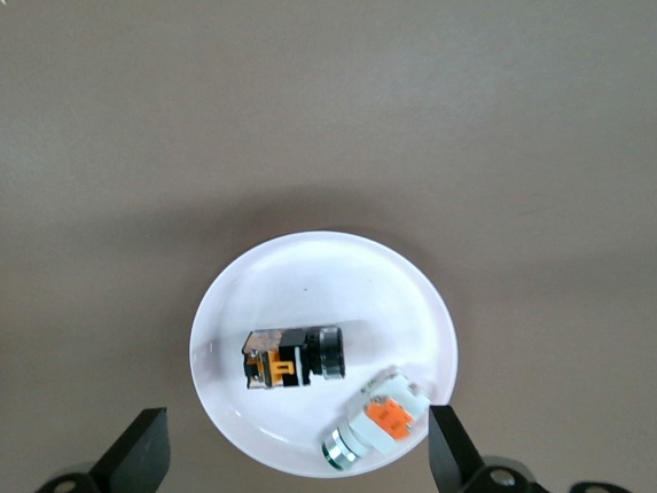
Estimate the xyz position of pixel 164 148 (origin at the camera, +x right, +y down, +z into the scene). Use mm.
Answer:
(-109, -65, 295)

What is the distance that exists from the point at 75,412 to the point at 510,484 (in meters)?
0.34

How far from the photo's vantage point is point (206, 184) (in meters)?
0.30

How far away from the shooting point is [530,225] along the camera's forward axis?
299 millimetres

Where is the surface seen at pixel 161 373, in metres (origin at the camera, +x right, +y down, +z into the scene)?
(-0.125, 0.095, 0.329)

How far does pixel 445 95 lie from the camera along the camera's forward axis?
0.929 ft

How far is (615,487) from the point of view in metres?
0.10

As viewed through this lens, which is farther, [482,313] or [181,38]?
[482,313]

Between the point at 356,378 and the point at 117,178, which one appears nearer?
the point at 117,178

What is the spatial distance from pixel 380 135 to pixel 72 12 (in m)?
0.21

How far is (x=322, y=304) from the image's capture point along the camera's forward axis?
312 mm

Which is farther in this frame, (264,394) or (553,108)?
(264,394)

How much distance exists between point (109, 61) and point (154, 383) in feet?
0.75

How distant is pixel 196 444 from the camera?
0.34m

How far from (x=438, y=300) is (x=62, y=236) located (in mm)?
264

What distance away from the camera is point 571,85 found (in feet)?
0.92

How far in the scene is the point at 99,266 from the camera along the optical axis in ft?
1.03

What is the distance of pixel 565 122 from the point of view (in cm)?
28.4

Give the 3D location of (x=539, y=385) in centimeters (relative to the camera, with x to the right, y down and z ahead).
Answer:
(15.5, 10.3, 32.3)

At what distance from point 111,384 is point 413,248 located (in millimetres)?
247

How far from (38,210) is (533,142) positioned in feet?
1.11
